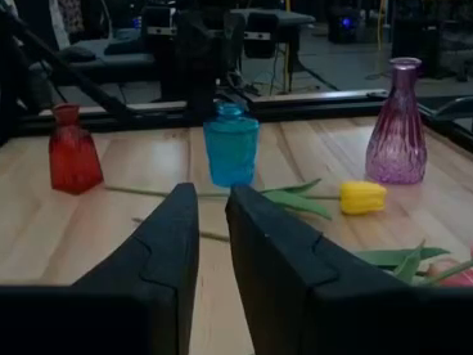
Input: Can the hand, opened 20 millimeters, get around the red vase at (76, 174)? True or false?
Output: False
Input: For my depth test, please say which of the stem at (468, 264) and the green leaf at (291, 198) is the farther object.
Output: The green leaf
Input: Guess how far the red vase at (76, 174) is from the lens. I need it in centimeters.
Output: 53.0 centimeters
